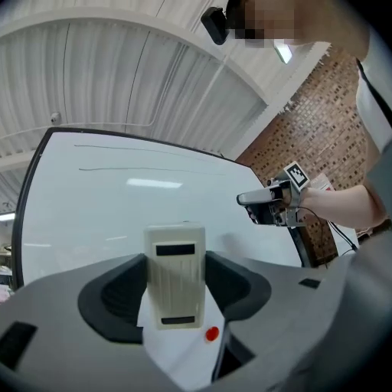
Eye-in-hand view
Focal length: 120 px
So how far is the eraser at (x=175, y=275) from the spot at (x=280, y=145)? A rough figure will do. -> About 102 inches
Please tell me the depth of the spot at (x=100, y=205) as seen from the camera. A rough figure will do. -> About 7 inches
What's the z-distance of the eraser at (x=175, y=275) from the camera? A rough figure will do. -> About 4 inches
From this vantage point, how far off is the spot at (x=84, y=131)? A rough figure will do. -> About 9 inches
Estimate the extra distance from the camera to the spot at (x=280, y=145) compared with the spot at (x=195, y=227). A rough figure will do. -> About 69 inches
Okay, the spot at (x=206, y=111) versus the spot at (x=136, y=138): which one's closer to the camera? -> The spot at (x=136, y=138)
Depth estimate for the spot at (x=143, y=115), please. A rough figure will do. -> About 52 inches
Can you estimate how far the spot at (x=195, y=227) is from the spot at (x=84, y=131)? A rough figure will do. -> About 17 inches
